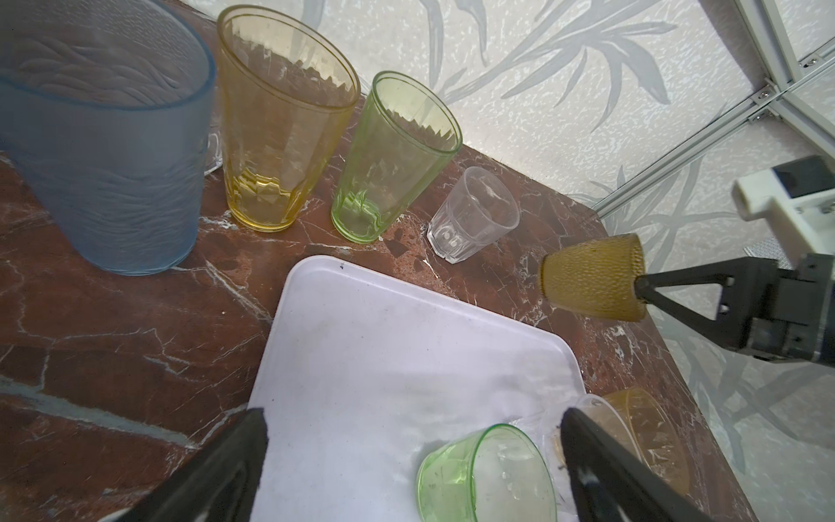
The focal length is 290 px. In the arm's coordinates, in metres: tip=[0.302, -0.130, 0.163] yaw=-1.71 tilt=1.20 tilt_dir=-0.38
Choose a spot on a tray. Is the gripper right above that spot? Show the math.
Tray: at (392, 368)
Going straight down, the gripper lands at: (298, 464)
Error right in the picture ≈ 0.066 m
Error up in the picture ≈ 0.072 m
Picture right, in the arm's axes = (cos(yaw), sin(yaw)) = (cos(-1.71), sin(-1.71)) = (-0.139, -0.990)
Picture up, in the arm's axes = (-sin(yaw), cos(yaw)) = (0.990, -0.139)
Move = error right × picture right + error up × picture up = 0.066 × (-0.139, -0.990) + 0.072 × (0.990, -0.139) = (0.062, -0.075) m
Goal = tip + move = (0.302, -0.130) + (0.062, -0.075) = (0.364, -0.205) m
Length of the move = √(0.062² + (-0.075)²) = 0.097 m
Lined up (within 0.02 m)? 0.097 ≥ 0.02, so no
